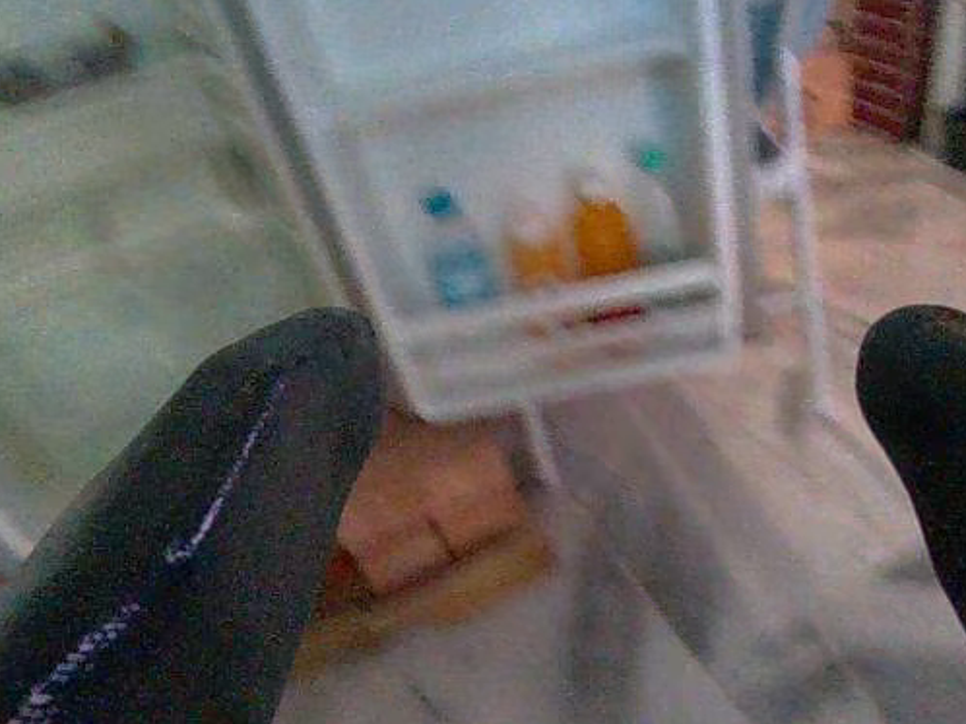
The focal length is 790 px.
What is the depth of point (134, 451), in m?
0.07
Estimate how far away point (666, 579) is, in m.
0.97
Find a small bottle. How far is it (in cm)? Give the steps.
Pixel: (460, 266)
Opposite edges: (432, 191), (474, 304)
Apparent size = sqrt((474 - 432)**2 + (304 - 191)**2) = 121 px
Physical size ~ 11.8 cm
Distance from the camera = focal length * physical size / apparent size = 790 * 11.8 / 121 = 77.0 cm
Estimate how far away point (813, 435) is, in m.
1.10
